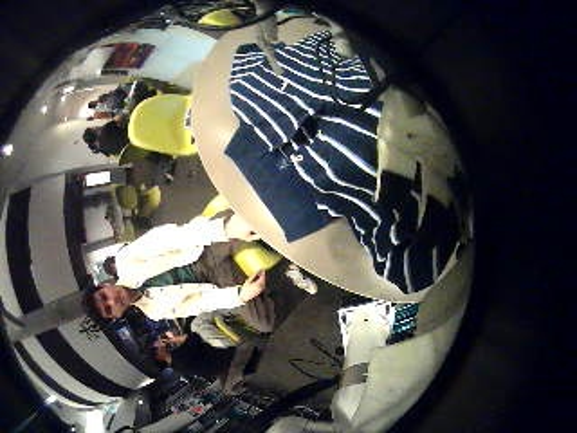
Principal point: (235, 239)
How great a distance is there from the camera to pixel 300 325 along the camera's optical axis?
1.11 metres

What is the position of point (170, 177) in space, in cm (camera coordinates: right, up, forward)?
(-95.1, 92.8, 177.6)

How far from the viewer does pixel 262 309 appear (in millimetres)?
594

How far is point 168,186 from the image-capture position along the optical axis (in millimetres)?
2050

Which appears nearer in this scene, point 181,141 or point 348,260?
point 348,260

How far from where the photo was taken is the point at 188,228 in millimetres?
536

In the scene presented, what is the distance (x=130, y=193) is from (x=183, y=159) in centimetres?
111.0

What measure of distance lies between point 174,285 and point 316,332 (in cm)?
132.3

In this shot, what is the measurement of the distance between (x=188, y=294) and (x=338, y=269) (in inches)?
27.19

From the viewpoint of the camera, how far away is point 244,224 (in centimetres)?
43.1

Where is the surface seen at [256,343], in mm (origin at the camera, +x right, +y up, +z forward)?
(236, -1098, 1203)

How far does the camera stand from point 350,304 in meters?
0.23

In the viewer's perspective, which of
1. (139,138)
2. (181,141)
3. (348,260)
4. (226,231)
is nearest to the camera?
(348,260)

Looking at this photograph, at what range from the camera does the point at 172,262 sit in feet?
1.99

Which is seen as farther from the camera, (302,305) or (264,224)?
(302,305)

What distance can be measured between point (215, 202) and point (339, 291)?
1105mm

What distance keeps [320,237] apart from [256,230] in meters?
0.12

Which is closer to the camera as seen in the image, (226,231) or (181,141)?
(226,231)

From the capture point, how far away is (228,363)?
0.89 meters

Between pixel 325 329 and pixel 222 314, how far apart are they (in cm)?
99.9

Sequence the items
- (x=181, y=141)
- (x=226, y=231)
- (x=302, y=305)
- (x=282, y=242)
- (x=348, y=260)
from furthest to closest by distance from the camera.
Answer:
(x=302, y=305) > (x=181, y=141) > (x=226, y=231) > (x=282, y=242) > (x=348, y=260)

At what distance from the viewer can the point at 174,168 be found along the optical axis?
72.31 inches

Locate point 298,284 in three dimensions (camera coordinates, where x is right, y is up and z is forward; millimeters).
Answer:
(457, -315, 889)
